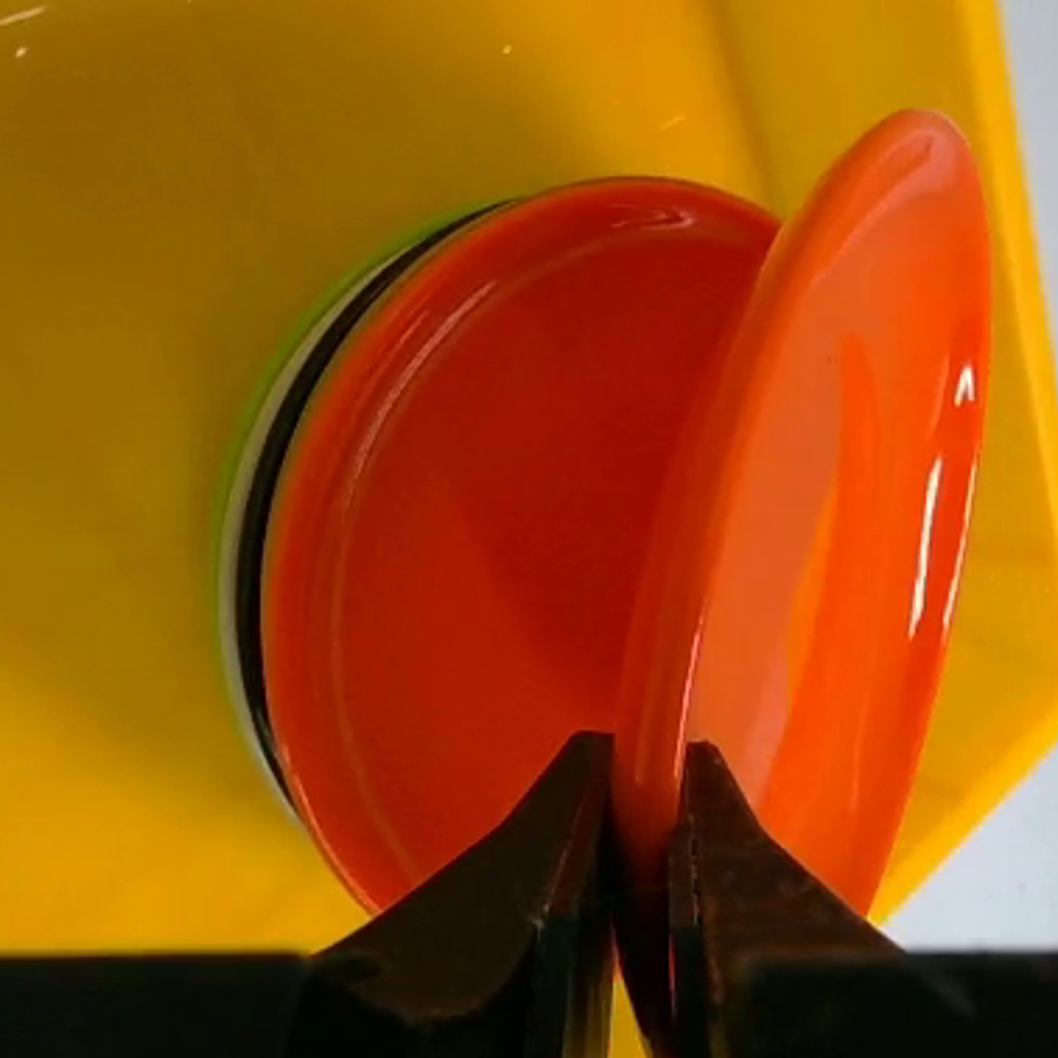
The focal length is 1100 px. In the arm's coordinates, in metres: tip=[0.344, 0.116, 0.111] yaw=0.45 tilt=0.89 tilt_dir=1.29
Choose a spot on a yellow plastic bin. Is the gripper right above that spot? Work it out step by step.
Yellow plastic bin: pixel (9, 373)
Going straight down, the gripper lands at: (486, 683)
Gap right in the image ≈ -0.054 m
Gap up in the image ≈ 0.051 m
Image right, in the arm's axes = (cos(yaw), sin(yaw)) = (cos(0.45), sin(0.45)) = (0.900, 0.435)
Image up, in the arm's axes = (-sin(yaw), cos(yaw)) = (-0.435, 0.900)
Move = gap right × image right + gap up × image up = -0.054 × (0.900, 0.435) + 0.051 × (-0.435, 0.900) = (-0.071, 0.022) m
Goal = tip + move = (0.344, 0.116) + (-0.071, 0.022) = (0.273, 0.138) m
Length of the move = √((-0.071)² + 0.022²) = 0.074 m
Lined up (within 0.02 m)? 0.074 ≥ 0.02, so no
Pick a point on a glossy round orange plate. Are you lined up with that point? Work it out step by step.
Glossy round orange plate: pixel (835, 485)
Going straight down, the gripper lands at: (486, 683)
Gap right in the image ≈ 0.062 m
Gap up in the image ≈ 0.029 m
Image right, in the arm's axes = (cos(yaw), sin(yaw)) = (cos(0.45), sin(0.45)) = (0.900, 0.435)
Image up, in the arm's axes = (-sin(yaw), cos(yaw)) = (-0.435, 0.900)
Move = gap right × image right + gap up × image up = 0.062 × (0.900, 0.435) + 0.029 × (-0.435, 0.900) = (0.043, 0.053) m
Goal = tip + move = (0.344, 0.116) + (0.043, 0.053) = (0.387, 0.169) m
Length of the move = √(0.043² + 0.053²) = 0.068 m
Lined up (within 0.02 m)? 0.068 ≥ 0.02, so no
